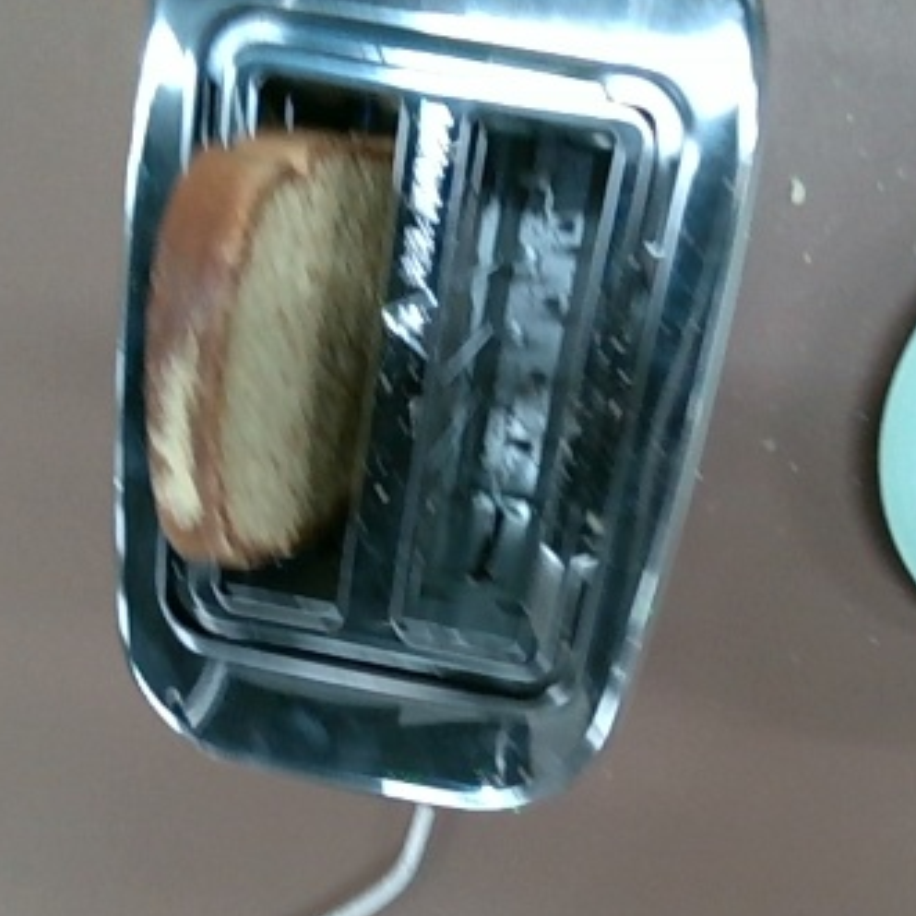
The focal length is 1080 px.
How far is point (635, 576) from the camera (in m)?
0.292
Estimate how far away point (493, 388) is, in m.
0.287
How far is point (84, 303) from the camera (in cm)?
46.0
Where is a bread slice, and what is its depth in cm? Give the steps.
Location: (272, 255)
Edges: (237, 569), (284, 134)
Apparent size = √((284 - 237)² + (569 - 134)²) = 438 px
Real size ≈ 10.3 cm
Distance = focal length × real size / apparent size = 1080 × 10.3 / 438 = 25.4 cm
